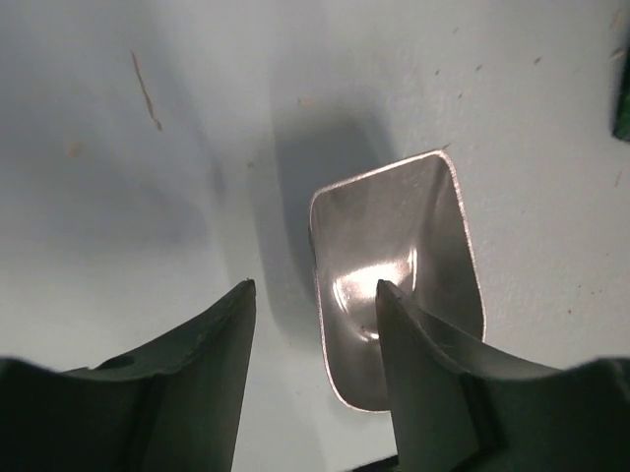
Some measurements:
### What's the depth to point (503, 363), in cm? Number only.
8

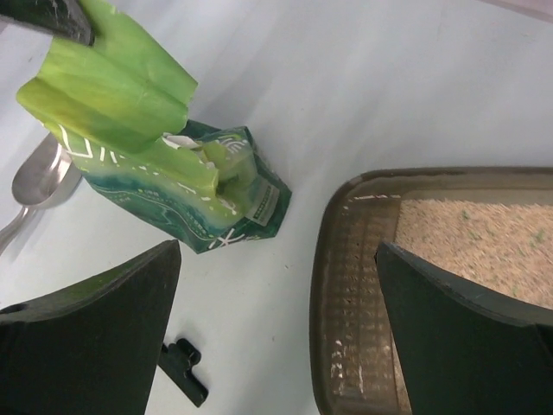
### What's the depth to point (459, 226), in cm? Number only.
36

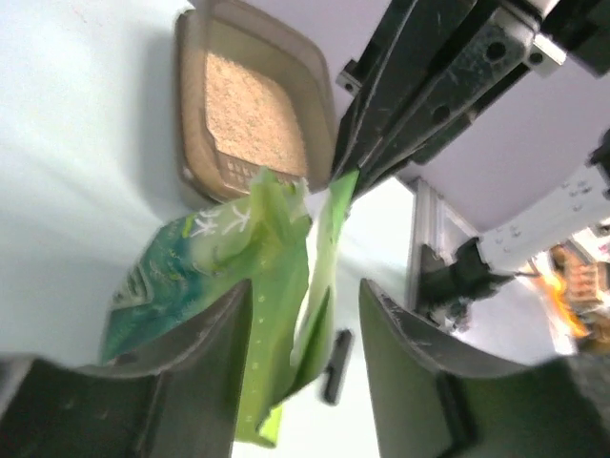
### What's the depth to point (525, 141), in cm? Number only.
74

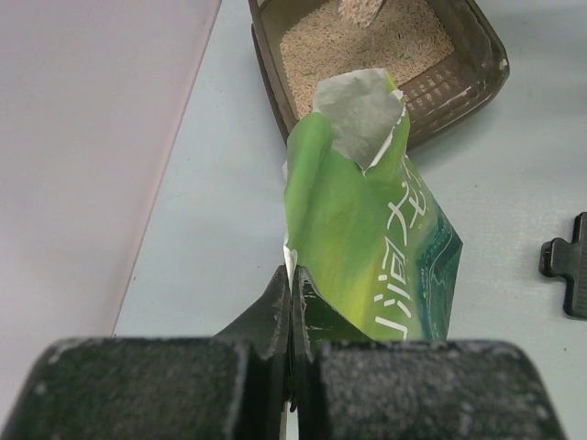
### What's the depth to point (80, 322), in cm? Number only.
53

